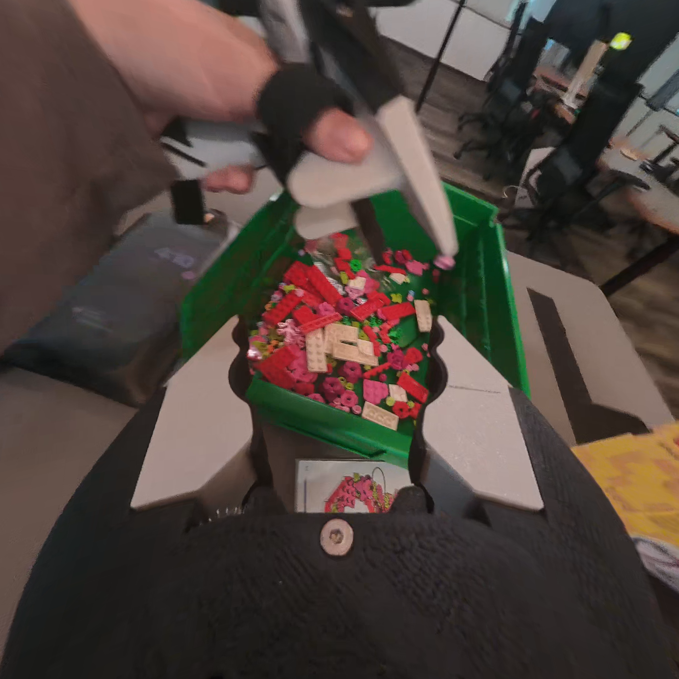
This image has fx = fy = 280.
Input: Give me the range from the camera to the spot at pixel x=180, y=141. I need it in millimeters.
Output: 145 mm
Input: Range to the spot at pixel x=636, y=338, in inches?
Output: 80.1 in
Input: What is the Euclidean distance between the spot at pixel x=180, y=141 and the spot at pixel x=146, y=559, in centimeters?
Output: 17.5 cm
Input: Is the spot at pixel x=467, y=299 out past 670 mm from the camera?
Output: no
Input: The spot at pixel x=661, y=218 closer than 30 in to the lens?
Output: no
